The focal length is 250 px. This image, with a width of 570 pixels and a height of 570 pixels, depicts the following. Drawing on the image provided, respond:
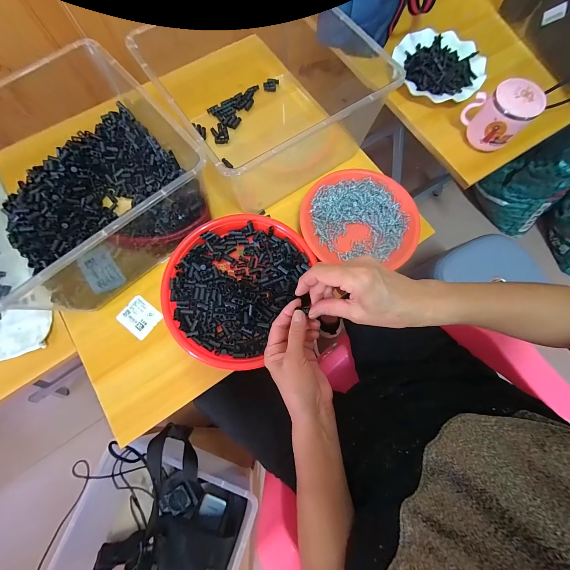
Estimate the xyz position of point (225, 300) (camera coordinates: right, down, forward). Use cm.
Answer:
(-9.2, 2.3, 38.9)

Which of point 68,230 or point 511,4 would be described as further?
point 511,4

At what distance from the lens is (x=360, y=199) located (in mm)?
433

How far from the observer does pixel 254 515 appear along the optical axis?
44.0cm

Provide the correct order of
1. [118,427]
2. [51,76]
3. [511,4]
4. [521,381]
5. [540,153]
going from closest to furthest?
[118,427] → [521,381] → [511,4] → [51,76] → [540,153]

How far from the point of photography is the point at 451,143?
48.1cm

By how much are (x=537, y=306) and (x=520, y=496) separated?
0.181 m

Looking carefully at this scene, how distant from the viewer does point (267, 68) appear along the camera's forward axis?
1.687ft

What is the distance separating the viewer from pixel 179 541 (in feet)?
1.657

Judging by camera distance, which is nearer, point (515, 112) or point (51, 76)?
point (515, 112)

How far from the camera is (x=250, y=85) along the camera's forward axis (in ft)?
1.669

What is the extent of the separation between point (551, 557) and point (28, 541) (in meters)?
1.431

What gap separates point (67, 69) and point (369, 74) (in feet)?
2.503

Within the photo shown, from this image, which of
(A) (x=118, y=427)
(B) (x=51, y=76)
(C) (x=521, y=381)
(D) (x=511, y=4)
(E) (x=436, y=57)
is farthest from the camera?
(B) (x=51, y=76)

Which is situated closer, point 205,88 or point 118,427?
point 118,427

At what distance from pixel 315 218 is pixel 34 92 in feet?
2.555

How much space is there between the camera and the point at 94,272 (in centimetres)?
41.0

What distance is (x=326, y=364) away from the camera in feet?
1.865

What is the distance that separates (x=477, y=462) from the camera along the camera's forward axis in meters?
0.223

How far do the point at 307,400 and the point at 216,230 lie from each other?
0.296m

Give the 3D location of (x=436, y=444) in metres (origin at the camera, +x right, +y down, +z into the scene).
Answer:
(0.156, 0.165, 0.259)

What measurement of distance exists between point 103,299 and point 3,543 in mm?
1121

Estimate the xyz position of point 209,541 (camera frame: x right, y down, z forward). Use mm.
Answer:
(-153, 522, 512)
